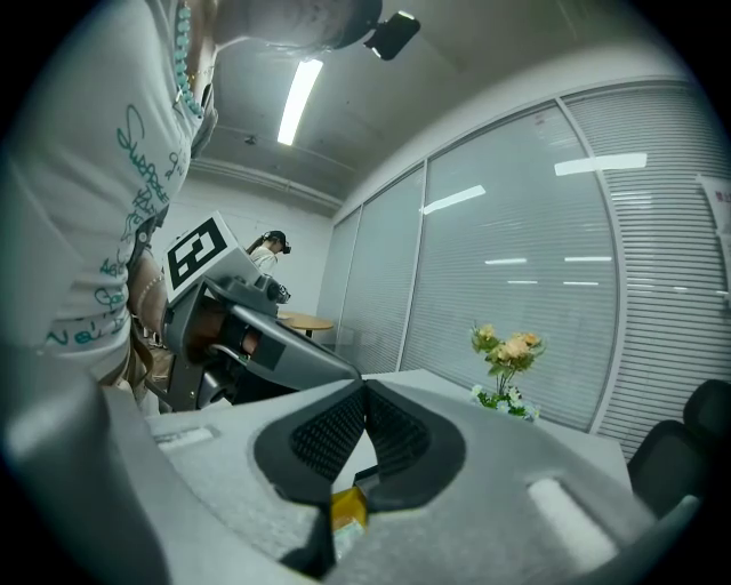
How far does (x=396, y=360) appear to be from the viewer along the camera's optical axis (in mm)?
1218

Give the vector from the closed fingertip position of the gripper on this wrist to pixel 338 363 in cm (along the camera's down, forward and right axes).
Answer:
(-0.6, 0.5, -1.2)

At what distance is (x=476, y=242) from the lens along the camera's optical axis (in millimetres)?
845

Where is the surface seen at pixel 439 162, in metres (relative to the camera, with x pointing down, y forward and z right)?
(-1.081, 1.155, 0.593)

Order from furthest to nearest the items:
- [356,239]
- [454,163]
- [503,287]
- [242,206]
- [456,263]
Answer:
1. [242,206]
2. [356,239]
3. [454,163]
4. [456,263]
5. [503,287]

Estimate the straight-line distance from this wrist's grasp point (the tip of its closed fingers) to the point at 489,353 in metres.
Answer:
0.481

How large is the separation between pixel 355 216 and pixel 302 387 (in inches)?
101.38

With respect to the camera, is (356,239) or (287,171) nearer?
(356,239)

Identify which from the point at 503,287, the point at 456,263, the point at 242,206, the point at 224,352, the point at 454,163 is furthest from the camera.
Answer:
the point at 242,206

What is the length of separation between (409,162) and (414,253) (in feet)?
3.458

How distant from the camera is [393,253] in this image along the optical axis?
1.496 metres

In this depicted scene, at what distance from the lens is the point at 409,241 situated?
4.377 ft

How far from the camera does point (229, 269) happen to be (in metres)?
0.111

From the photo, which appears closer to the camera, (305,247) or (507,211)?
(507,211)

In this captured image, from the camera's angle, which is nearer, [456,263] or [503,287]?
[503,287]

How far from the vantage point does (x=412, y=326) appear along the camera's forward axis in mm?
1152

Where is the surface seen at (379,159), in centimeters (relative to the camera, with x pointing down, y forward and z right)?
(-191.8, 208.3, 18.3)

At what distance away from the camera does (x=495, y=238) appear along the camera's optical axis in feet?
2.473

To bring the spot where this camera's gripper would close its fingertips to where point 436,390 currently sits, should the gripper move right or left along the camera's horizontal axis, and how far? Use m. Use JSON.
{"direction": "right", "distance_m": 0.325}

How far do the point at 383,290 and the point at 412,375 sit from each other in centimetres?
81.5

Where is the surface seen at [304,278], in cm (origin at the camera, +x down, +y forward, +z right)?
(-29.7, 306.4, -115.1)

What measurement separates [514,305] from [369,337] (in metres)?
1.186

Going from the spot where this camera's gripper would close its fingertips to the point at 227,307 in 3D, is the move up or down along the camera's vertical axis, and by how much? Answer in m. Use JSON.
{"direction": "up", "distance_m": 0.043}

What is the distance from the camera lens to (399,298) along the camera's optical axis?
1.326 m

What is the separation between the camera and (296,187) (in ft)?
8.375

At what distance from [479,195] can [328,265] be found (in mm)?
2562

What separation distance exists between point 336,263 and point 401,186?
5.021 ft
